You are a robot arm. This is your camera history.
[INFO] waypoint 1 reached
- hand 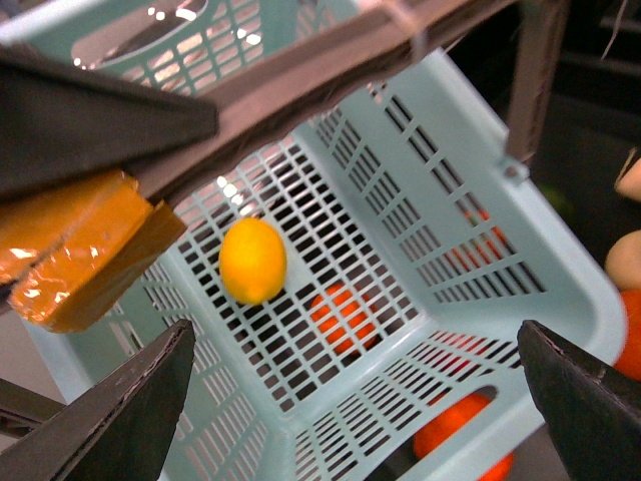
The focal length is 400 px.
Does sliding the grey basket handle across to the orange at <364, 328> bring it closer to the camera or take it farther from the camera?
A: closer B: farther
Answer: B
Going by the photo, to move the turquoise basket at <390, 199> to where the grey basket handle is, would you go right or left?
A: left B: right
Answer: A
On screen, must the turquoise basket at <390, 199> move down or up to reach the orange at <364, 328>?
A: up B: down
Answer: B
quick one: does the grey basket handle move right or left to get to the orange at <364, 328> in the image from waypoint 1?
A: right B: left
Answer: A
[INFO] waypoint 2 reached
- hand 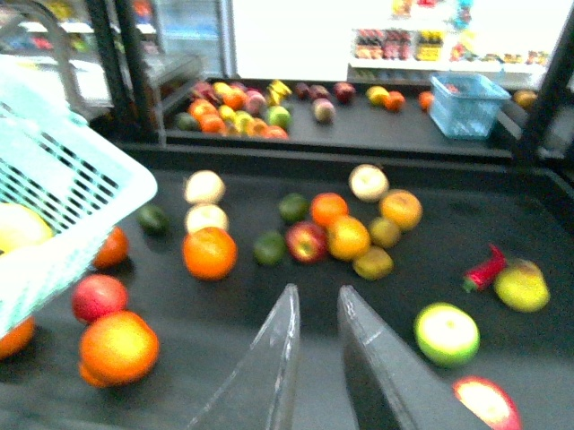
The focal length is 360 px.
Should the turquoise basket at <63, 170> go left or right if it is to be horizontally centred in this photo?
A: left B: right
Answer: B
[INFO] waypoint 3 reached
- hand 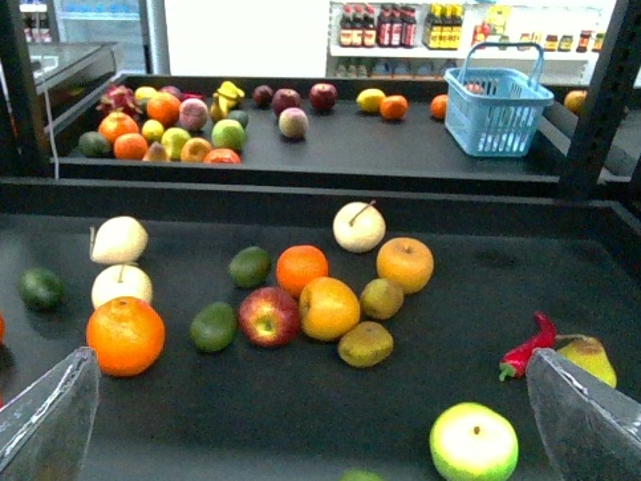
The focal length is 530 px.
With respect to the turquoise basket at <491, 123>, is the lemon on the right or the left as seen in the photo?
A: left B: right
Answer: A
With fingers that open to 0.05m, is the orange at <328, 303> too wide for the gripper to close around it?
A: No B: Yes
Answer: B
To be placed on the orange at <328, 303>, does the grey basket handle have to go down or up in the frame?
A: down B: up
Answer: A
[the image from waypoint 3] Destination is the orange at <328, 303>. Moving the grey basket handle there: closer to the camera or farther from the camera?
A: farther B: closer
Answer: B
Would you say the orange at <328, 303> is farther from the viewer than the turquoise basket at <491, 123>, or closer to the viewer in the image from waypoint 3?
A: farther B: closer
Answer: B
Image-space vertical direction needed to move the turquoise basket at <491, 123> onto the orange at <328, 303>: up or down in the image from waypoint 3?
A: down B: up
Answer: A
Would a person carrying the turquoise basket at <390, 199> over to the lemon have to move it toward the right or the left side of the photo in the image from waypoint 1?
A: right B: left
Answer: B
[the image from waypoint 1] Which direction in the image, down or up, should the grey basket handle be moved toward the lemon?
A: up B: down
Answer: B
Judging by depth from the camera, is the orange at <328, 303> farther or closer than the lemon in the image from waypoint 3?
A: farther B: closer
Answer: B
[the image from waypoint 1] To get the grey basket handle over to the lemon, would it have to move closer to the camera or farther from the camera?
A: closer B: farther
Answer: B
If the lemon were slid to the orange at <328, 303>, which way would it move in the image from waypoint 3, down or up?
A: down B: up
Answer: A
